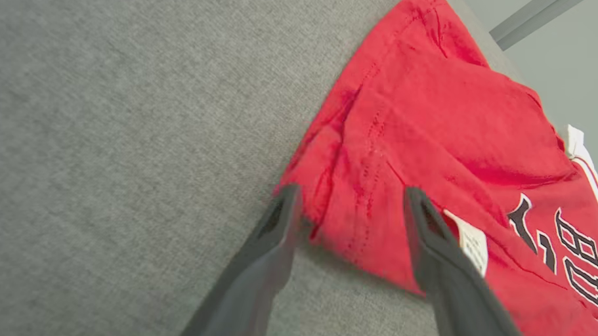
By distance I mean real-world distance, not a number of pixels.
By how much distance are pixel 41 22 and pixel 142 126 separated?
4.3 centimetres

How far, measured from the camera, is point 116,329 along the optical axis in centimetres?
9.6

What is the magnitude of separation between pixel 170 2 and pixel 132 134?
56 millimetres

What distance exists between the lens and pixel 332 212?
12.0 centimetres

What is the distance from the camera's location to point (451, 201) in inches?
5.99

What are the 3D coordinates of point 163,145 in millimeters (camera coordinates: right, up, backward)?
(-45, 8, -114)

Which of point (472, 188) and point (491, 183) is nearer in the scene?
point (472, 188)

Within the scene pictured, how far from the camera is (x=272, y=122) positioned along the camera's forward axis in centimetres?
13.5

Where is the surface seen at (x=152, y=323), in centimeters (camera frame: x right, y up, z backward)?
(-4.4, -4.7, -10.1)

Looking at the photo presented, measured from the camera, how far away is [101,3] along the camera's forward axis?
118 mm

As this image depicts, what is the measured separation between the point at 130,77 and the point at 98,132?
0.022m

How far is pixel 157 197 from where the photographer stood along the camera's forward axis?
0.109 meters

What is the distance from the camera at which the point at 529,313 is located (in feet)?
0.495

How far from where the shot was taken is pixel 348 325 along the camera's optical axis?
12.7cm

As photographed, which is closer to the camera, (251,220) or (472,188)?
(251,220)

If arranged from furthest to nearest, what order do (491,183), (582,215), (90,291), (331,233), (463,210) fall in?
(582,215) > (491,183) > (463,210) > (331,233) > (90,291)

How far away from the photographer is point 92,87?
4.29 inches

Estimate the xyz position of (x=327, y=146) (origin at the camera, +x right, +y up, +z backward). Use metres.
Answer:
(0.013, 0.009, -0.135)

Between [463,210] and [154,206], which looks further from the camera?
[463,210]

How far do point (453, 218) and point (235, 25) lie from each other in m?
0.132

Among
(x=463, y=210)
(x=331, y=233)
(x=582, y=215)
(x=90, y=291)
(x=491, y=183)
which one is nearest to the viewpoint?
(x=90, y=291)

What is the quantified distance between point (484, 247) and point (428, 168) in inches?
1.87

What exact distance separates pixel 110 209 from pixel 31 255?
0.022 m
